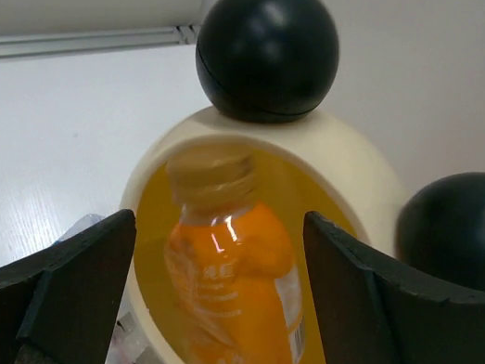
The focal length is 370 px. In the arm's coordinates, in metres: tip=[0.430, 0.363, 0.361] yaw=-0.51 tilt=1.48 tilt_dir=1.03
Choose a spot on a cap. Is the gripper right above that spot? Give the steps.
Cap: pixel (211, 175)
Where the gripper would land: (124, 347)
Gap right in the picture ≈ 0.000 m
Gap up in the picture ≈ 0.030 m
Picture right, in the arm's axes = (cos(yaw), sin(yaw)) = (cos(-0.51), sin(-0.51)) = (0.873, -0.488)
Picture up, in the arm's axes = (-sin(yaw), cos(yaw)) = (0.488, 0.873)
Move = gap right × picture right + gap up × picture up = 0.000 × (0.873, -0.488) + 0.030 × (0.488, 0.873) = (0.015, 0.026) m
Target = tip + move = (0.430, 0.363) + (0.015, 0.026) = (0.445, 0.389) m
Length of the move = √(0.015² + 0.026²) = 0.030 m
Lined up (within 0.02 m)? 0.030 ≥ 0.02, so no
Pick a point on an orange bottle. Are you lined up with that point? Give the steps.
Orange bottle: pixel (230, 263)
Where the gripper would land: (124, 347)
Gap right in the picture ≈ 0.013 m
Gap up in the picture ≈ -0.010 m (measured parallel to the ground, though from here the point appears above the landing spot)
Picture right, in the arm's axes = (cos(yaw), sin(yaw)) = (cos(-0.51), sin(-0.51)) = (0.873, -0.488)
Picture up, in the arm's axes = (-sin(yaw), cos(yaw)) = (0.488, 0.873)
Move = gap right × picture right + gap up × picture up = 0.013 × (0.873, -0.488) + (-0.010) × (0.488, 0.873) = (0.006, -0.015) m
Target = tip + move = (0.430, 0.363) + (0.006, -0.015) = (0.436, 0.348) m
Length of the move = √(0.006² + (-0.015)²) = 0.016 m
Lined up (within 0.02 m)? 0.016 < 0.02, so yes
